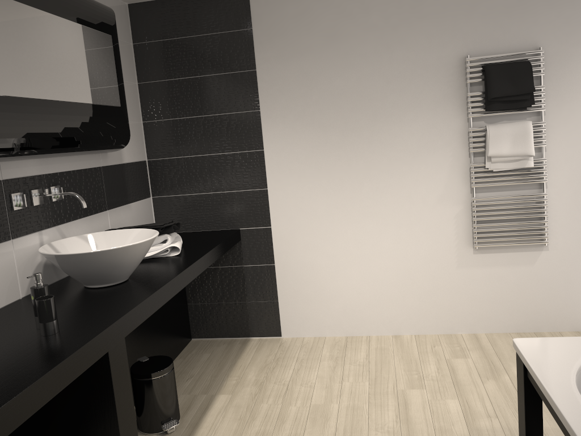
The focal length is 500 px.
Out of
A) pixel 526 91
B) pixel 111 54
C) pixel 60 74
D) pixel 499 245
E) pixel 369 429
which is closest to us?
pixel 60 74

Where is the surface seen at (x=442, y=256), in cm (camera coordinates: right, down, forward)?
(106, 38, 350)

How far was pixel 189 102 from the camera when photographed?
143 inches

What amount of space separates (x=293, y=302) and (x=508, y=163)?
178 cm

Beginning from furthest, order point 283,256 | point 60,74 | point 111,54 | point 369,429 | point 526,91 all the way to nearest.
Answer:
point 283,256
point 526,91
point 111,54
point 369,429
point 60,74

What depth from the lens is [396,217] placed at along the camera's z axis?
11.5 ft

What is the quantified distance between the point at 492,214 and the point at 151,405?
2.43 meters

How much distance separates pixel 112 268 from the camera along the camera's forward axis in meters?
2.32

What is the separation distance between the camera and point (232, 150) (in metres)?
3.63

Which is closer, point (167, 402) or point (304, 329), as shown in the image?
point (167, 402)

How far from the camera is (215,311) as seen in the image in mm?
3822

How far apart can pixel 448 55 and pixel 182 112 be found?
1876 millimetres

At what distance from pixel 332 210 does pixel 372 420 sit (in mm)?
1454

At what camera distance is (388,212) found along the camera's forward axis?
3513 mm

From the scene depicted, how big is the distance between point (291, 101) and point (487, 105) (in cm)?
129

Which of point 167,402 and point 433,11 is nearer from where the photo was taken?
point 167,402

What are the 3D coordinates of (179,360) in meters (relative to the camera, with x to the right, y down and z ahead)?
(-0.78, 1.12, 3.53)

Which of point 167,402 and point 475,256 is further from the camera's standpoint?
point 475,256

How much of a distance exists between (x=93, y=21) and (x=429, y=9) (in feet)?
6.79

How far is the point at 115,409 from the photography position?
1882 millimetres

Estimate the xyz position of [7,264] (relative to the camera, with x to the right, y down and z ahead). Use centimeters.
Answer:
(-128, 29, 227)

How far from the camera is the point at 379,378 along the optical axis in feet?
9.91

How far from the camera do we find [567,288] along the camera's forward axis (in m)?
3.39
